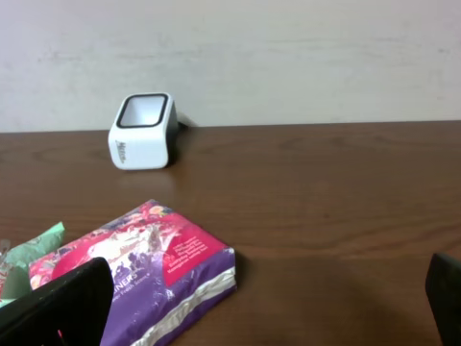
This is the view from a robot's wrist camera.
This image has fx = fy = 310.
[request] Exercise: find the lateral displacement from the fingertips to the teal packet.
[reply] Left: 20.9 cm.
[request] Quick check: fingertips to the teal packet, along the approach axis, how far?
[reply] About 11.3 cm.
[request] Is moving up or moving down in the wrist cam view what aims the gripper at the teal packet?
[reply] Down.
